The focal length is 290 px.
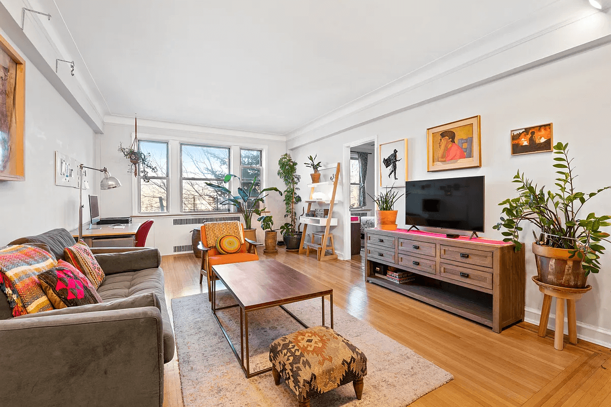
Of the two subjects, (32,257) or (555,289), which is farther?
(555,289)

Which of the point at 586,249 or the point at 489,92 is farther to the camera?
the point at 489,92

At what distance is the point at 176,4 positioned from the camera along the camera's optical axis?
2.34m

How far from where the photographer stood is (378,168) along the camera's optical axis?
446 cm

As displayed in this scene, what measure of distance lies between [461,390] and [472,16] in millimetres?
2860

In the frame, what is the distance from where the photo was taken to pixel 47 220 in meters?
2.92

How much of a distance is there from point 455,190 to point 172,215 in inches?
199

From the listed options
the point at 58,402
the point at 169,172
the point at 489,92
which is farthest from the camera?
the point at 169,172

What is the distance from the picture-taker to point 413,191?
12.1 feet

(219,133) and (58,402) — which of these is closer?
(58,402)

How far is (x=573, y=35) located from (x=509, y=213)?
151 cm

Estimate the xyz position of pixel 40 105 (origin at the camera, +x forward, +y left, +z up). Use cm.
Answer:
(274, 248, 92)

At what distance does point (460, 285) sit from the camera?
2980mm

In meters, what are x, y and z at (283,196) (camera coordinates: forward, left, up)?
(7.15, 0.54, 0.18)

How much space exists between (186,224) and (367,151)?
4.98 m

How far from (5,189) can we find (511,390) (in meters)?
3.71

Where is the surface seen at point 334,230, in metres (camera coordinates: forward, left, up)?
(5.73, -0.57, -0.52)

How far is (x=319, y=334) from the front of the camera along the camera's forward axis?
1790 millimetres

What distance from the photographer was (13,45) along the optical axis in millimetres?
2270

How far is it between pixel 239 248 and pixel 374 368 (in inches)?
88.8

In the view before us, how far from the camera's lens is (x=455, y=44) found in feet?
9.63

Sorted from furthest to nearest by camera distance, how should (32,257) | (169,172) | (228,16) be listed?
(169,172), (228,16), (32,257)

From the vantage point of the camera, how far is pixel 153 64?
338 cm
